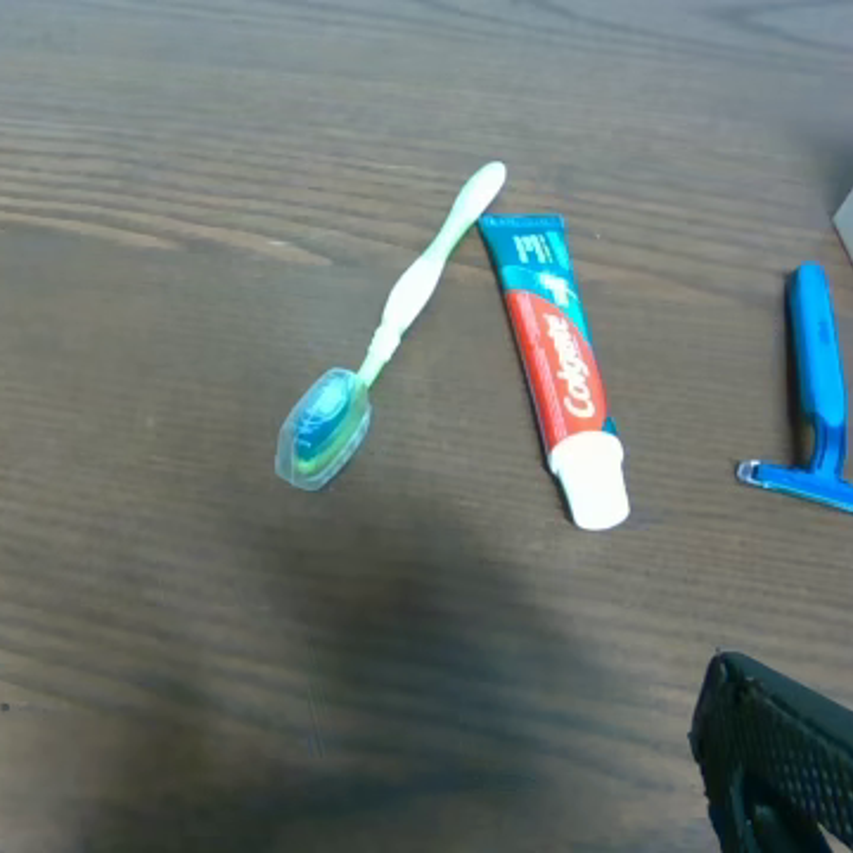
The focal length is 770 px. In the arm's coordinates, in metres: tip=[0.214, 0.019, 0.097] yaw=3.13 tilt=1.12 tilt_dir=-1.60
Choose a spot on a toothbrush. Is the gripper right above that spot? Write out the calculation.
Toothbrush: pixel (325, 425)
Where the gripper would land: (290, 852)
Error right in the picture ~ 0.008 m
Error up in the picture ~ 0.112 m
Picture right, in the arm's axes = (cos(yaw), sin(yaw)) = (cos(3.13), sin(3.13)) = (-1.000, 0.012)
Picture up, in the arm's axes = (-sin(yaw), cos(yaw)) = (-0.012, -1.000)
Move = error right * picture right + error up * picture up = 0.008 * (-1.000, 0.012) + 0.112 * (-0.012, -1.000) = (-0.009, -0.112) m
New position = tip + move = (0.214, 0.019) + (-0.009, -0.112) = (0.205, -0.093) m
Length of the move = sqrt((-0.009)**2 + (-0.112)**2) = 0.112 m
Lined up (within 0.02 m)? 0.112 >= 0.02, so no
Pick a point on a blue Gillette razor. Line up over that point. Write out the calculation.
Blue Gillette razor: pixel (816, 482)
Where the gripper would land: (290, 852)
Error right in the picture ~ 0.159 m
Error up in the picture ~ 0.100 m
Picture right, in the arm's axes = (cos(yaw), sin(yaw)) = (cos(3.13), sin(3.13)) = (-1.000, 0.012)
Picture up, in the arm's axes = (-sin(yaw), cos(yaw)) = (-0.012, -1.000)
Move = error right * picture right + error up * picture up = 0.159 * (-1.000, 0.012) + 0.100 * (-0.012, -1.000) = (-0.160, -0.098) m
New position = tip + move = (0.214, 0.019) + (-0.160, -0.098) = (0.054, -0.079) m
Length of the move = sqrt((-0.160)**2 + (-0.098)**2) = 0.188 m
Lined up before the move (within 0.02 m)? 0.188 >= 0.02, so no
